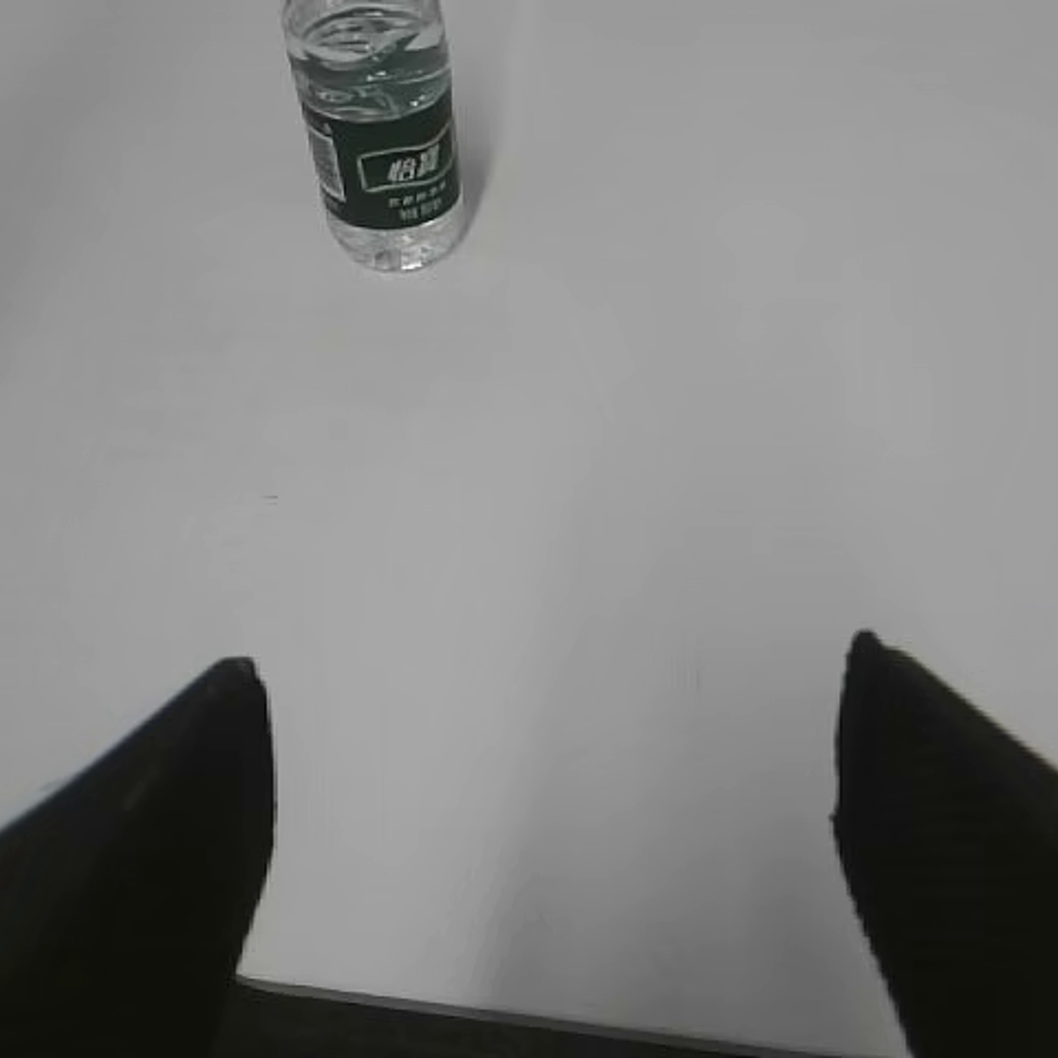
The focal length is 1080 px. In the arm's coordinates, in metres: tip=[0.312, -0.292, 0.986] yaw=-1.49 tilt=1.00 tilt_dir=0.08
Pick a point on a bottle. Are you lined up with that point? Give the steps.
Bottle: pixel (378, 131)
Spot straight below the gripper: (544, 1008)
Offset right in the image ≈ -0.062 m
Offset up in the image ≈ 0.299 m
Image right, in the arm's axes = (cos(yaw), sin(yaw)) = (cos(-1.49), sin(-1.49)) = (0.081, -0.997)
Image up, in the arm's axes = (-sin(yaw), cos(yaw)) = (0.997, 0.081)
Move = offset right × image right + offset up × image up = -0.062 × (0.081, -0.997) + 0.299 × (0.997, 0.081) = (0.293, 0.086) m
New position = tip + move = (0.312, -0.292) + (0.293, 0.086) = (0.605, -0.206) m
Length of the move = √(0.293² + 0.086²) = 0.305 m
Lined up (within 0.02 m)? 0.305 ≥ 0.02, so no
